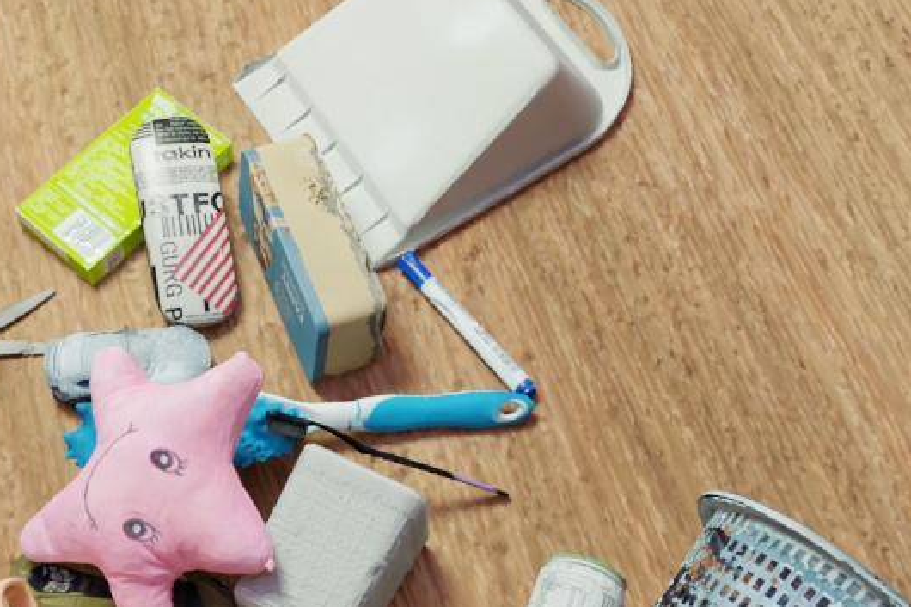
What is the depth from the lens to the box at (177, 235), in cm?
116.6
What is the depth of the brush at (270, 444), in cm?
108.7
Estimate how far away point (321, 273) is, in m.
1.107
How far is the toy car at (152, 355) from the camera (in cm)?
113.9
